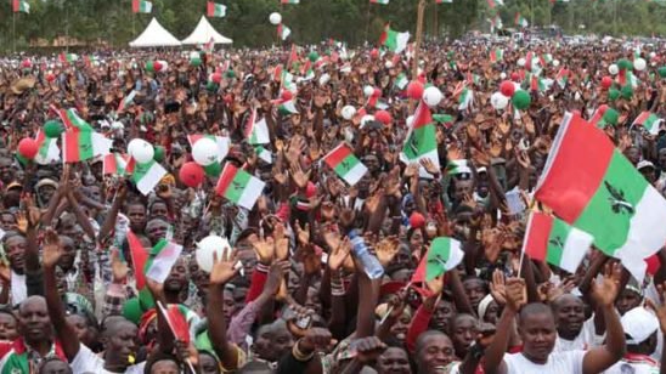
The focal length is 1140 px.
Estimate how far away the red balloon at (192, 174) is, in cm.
893.0
